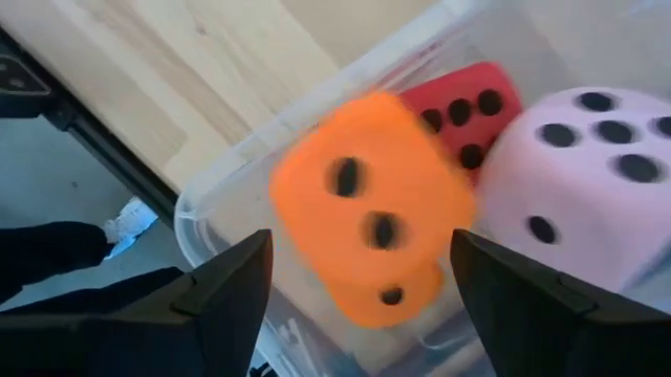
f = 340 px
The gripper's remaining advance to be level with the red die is 12 cm.
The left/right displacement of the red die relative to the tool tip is 7 cm right.
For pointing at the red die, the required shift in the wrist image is up.
